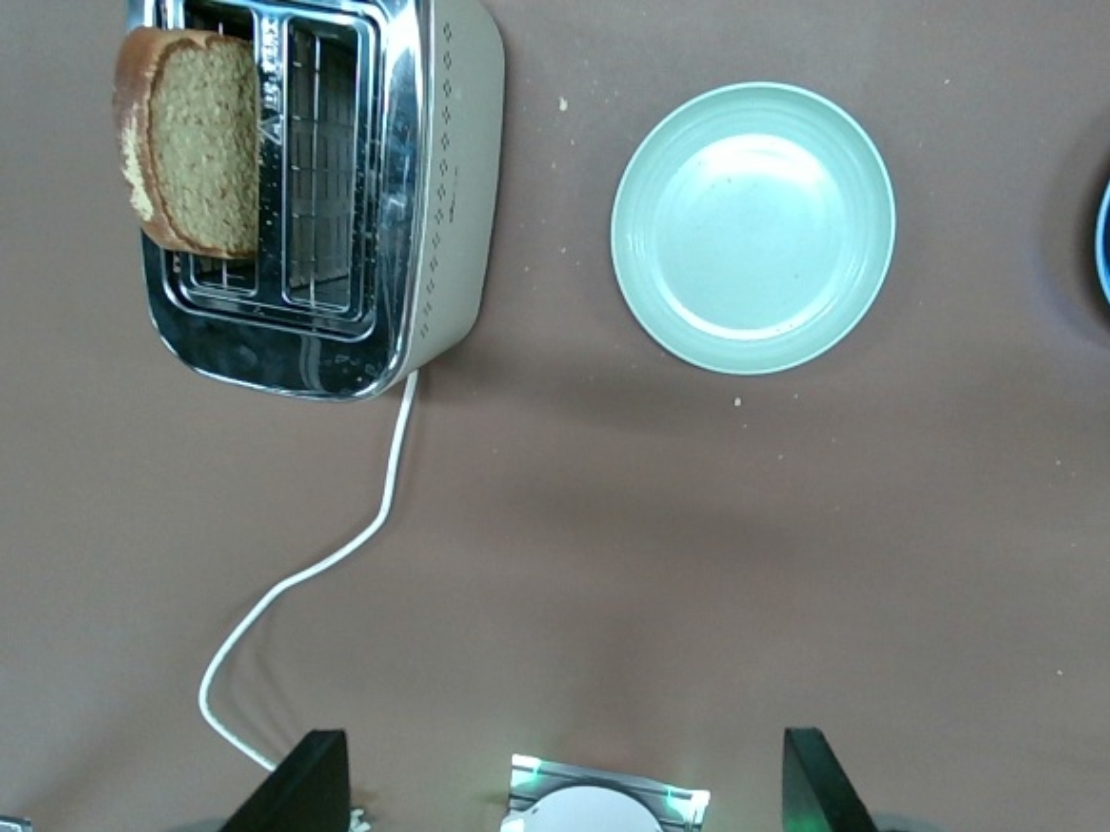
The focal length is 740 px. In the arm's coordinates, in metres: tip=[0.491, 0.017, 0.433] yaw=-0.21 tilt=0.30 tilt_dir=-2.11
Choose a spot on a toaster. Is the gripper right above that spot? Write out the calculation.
Toaster: at (377, 90)
Spot straight below the gripper: (655, 343)
Offset right in the image ≈ -0.129 m
Offset up in the image ≈ 0.160 m
Image right, in the arm's axes = (cos(yaw), sin(yaw)) = (cos(-0.21), sin(-0.21)) = (0.978, -0.208)
Image up, in the arm's axes = (-sin(yaw), cos(yaw)) = (0.208, 0.978)
Move = offset right · image right + offset up · image up = -0.129 · (0.978, -0.208) + 0.160 · (0.208, 0.978) = (-0.093, 0.183) m
New position = tip + move = (0.491, 0.017) + (-0.093, 0.183) = (0.398, 0.200) m
Distance to move = √((-0.093)² + 0.183²) = 0.205 m
Lined up (within 0.02 m)? 0.205 ≥ 0.02, so no
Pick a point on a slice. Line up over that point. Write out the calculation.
Slice: at (183, 80)
Spot straight below the gripper: (655, 343)
Offset right in the image ≈ -0.211 m
Offset up in the image ≈ 0.164 m
Image right, in the arm's axes = (cos(yaw), sin(yaw)) = (cos(-0.21), sin(-0.21)) = (0.978, -0.208)
Image up, in the arm's axes = (-sin(yaw), cos(yaw)) = (0.208, 0.978)
Move = offset right · image right + offset up · image up = -0.211 · (0.978, -0.208) + 0.164 · (0.208, 0.978) = (-0.172, 0.204) m
New position = tip + move = (0.491, 0.017) + (-0.172, 0.204) = (0.319, 0.221) m
Distance to move = √((-0.172)² + 0.204²) = 0.267 m
Lined up before the move (within 0.02 m)? 0.267 ≥ 0.02, so no
